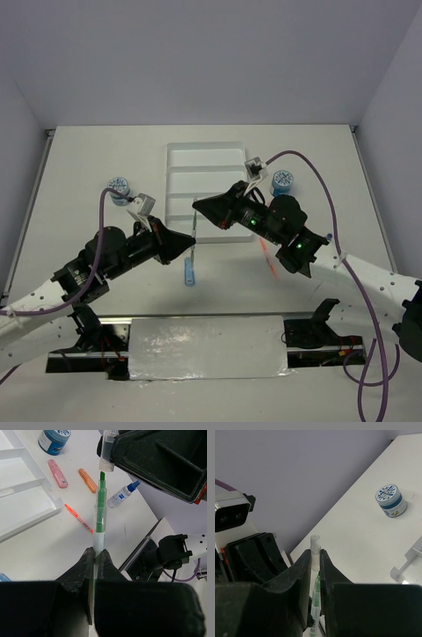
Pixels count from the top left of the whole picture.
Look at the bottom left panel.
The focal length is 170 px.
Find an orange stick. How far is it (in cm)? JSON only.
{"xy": [87, 480], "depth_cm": 51.3}
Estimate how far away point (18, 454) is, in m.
0.389
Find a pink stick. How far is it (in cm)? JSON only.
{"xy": [57, 474], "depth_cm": 44.5}
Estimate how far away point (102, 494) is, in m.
0.111
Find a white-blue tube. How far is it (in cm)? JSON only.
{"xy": [120, 495], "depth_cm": 51.0}
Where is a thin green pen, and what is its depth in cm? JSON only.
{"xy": [101, 505], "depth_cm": 11.3}
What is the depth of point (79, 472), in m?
0.514
